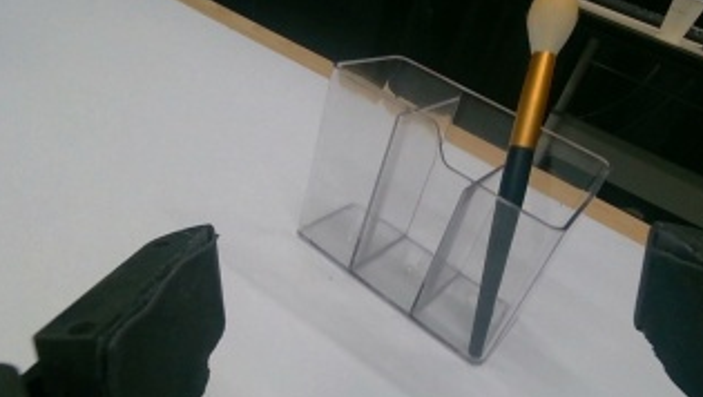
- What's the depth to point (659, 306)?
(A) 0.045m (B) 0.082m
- (B)
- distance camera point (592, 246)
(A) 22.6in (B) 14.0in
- (B)
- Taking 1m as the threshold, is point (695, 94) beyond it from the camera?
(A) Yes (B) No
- (A)
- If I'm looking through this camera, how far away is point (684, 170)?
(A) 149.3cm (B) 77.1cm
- (A)
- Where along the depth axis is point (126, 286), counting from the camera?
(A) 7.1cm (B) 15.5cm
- (A)
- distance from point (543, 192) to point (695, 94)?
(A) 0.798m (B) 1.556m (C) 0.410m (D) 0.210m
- (B)
